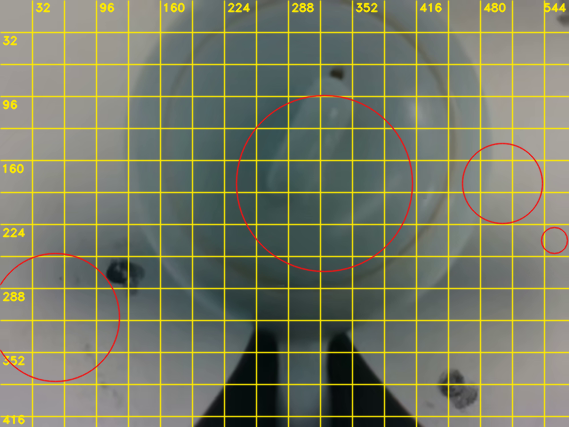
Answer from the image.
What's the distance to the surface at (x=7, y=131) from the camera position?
6.5 inches
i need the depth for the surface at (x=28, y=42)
6.3 inches
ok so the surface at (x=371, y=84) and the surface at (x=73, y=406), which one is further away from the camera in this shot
The surface at (x=73, y=406)
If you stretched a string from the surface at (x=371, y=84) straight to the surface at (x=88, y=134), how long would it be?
3.4 inches
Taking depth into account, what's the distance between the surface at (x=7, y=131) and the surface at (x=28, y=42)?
1.1 inches
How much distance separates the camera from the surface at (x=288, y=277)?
6.1 inches
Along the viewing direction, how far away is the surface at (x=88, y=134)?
6.5 inches
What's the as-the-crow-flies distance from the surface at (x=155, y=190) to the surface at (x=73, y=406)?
3.0 inches
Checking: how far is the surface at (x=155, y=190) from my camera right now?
6.2 inches
